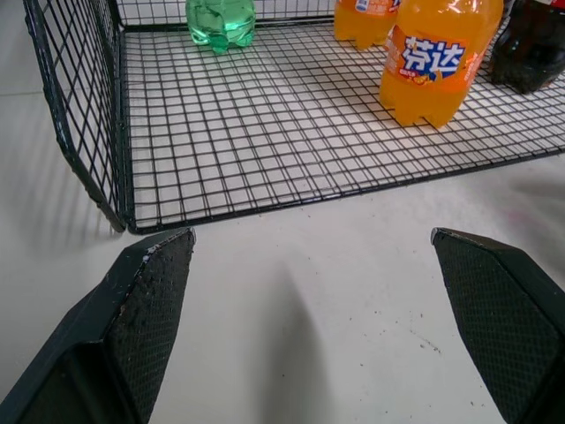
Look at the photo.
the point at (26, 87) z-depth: 25.2 cm
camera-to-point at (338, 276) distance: 16.7 cm
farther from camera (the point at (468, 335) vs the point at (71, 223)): the point at (71, 223)
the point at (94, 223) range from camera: 17.8 cm
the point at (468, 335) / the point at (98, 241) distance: 16.3 cm
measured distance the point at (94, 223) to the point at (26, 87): 15.3 cm
